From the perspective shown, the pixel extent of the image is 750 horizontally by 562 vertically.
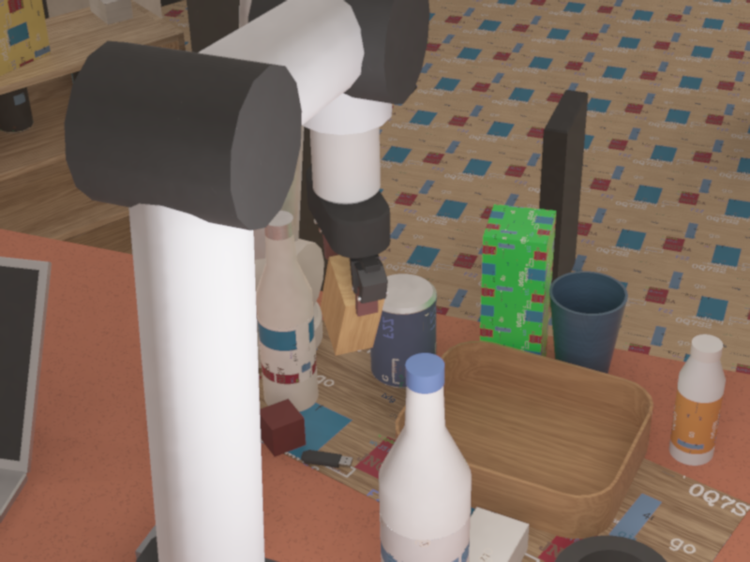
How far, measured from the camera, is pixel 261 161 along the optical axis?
777 mm

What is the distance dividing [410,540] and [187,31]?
3665 millimetres

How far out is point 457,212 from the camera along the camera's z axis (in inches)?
137.45

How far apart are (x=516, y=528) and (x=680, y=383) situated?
23.3cm

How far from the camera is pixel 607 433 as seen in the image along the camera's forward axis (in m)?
1.391

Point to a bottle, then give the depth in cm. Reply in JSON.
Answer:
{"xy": [286, 320], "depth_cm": 136.4}

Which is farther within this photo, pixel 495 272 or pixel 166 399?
pixel 495 272

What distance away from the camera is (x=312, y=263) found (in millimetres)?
1485

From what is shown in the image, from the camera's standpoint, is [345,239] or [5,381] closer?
[345,239]

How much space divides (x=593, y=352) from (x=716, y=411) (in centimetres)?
16.2

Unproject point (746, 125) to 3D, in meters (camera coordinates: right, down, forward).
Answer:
(1.093, -0.459, 3.862)

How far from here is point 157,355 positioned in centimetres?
84.1

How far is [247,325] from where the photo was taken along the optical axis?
846 millimetres

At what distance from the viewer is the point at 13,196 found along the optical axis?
261.4cm

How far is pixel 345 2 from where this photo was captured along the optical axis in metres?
0.947

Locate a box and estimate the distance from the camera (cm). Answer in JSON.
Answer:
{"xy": [517, 277], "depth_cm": 138.8}

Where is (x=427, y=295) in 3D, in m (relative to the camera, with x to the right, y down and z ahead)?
(0.057, 0.016, 1.422)

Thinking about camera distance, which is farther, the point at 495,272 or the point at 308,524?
the point at 495,272

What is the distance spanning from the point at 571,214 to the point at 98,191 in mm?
2386
